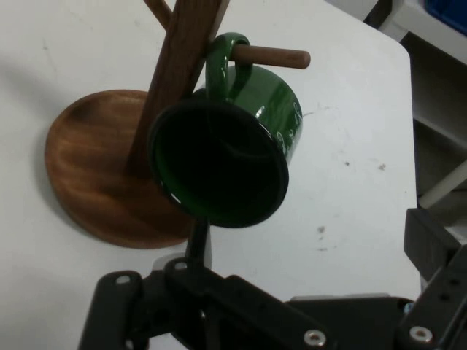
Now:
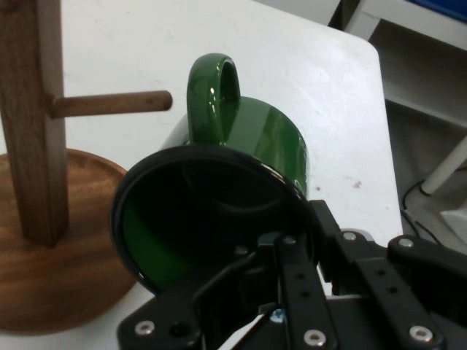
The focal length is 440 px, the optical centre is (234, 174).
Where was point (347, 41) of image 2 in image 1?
[384, 40]
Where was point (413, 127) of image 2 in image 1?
[418, 144]
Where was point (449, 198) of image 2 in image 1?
[442, 215]
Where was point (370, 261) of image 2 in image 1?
on the gripper
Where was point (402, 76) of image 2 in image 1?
[417, 91]
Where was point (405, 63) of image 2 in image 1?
[421, 79]
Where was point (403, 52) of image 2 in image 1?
[421, 69]
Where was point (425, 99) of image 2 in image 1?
[436, 117]
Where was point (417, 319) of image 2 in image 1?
on the gripper
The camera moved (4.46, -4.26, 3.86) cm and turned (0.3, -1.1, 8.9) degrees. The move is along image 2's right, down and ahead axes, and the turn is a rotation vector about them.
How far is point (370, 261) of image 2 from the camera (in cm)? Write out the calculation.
Match in image 1: it moves with the camera, so can't triangulate
Estimated depth: about 12.6 cm
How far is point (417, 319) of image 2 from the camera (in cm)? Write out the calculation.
Match in image 1: it moves with the camera, so can't triangulate
Estimated depth: about 9.7 cm
